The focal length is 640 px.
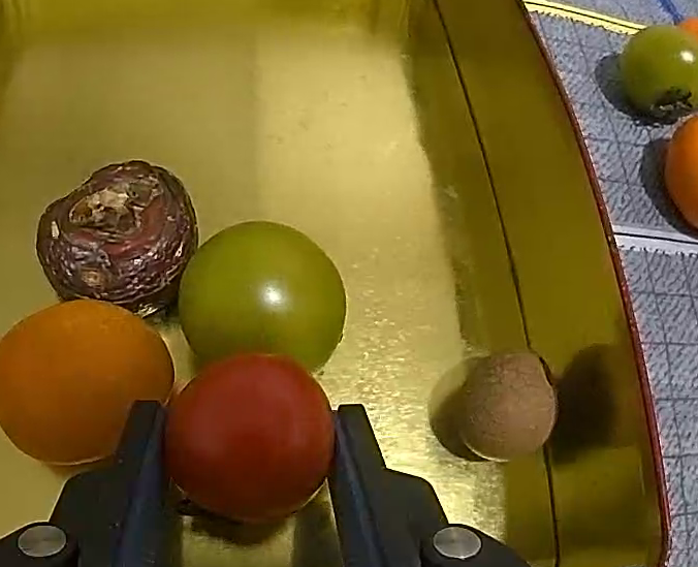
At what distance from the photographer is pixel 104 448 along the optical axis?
11.4 cm

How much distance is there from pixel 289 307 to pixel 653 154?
157 millimetres

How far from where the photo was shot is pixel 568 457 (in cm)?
13.6

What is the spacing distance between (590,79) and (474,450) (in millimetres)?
154

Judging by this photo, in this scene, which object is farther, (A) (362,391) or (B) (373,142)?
(B) (373,142)

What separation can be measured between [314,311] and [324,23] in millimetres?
124

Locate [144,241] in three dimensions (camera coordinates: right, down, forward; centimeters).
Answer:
(-4.5, -0.9, 13.4)

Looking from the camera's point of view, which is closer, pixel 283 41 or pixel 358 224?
pixel 358 224

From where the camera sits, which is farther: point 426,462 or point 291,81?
point 291,81

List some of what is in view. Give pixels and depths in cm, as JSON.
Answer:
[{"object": "red tomato", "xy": [247, 435], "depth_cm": 10.0}, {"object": "small kiwi", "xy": [504, 404], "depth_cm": 13.2}, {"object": "brown wrinkled fruit", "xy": [118, 233], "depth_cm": 13.2}, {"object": "green tomato", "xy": [263, 295], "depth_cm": 12.3}]

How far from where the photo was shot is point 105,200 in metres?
0.13

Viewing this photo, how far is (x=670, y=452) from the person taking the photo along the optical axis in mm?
158

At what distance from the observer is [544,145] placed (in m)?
0.15

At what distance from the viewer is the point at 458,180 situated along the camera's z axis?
18.5 centimetres

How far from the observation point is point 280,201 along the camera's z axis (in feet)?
0.56

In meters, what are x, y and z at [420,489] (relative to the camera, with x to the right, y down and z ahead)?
(0.012, 0.032, 0.095)

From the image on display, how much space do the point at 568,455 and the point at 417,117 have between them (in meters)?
0.11

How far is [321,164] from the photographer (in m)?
0.18
